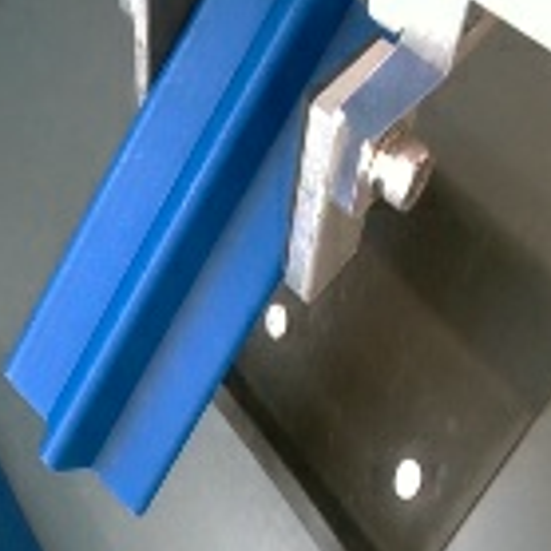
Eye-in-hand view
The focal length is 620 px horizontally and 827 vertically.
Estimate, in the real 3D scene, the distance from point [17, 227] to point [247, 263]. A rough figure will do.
Around 0.26 metres.
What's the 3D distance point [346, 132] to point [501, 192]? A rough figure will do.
Around 0.19 metres.
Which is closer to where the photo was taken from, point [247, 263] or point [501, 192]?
Point [247, 263].
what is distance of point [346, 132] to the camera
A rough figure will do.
Around 0.11 metres.
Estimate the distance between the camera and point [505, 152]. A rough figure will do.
Around 0.28 metres.
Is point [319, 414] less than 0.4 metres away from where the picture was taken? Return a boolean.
True
